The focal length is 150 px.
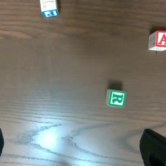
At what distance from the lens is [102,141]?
1.045ft

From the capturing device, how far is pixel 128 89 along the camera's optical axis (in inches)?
12.47

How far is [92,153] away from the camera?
12.54 inches

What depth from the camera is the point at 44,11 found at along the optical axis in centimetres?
27.9

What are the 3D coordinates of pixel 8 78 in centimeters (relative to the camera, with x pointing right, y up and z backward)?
(-15.9, 0.9, -30.7)

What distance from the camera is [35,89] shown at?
1.015 ft

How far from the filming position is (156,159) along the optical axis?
0.08 metres

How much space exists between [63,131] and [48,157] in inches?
2.66

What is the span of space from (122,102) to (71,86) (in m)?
0.11

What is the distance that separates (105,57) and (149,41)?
93 mm

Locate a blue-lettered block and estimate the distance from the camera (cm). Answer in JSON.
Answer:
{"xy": [49, 7], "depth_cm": 27.6}

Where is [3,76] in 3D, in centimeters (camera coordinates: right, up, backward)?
(-17.1, 1.3, -30.6)

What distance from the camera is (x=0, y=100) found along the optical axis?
30.7 cm

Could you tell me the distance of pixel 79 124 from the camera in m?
0.32

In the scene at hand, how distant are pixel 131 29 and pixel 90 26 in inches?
3.25
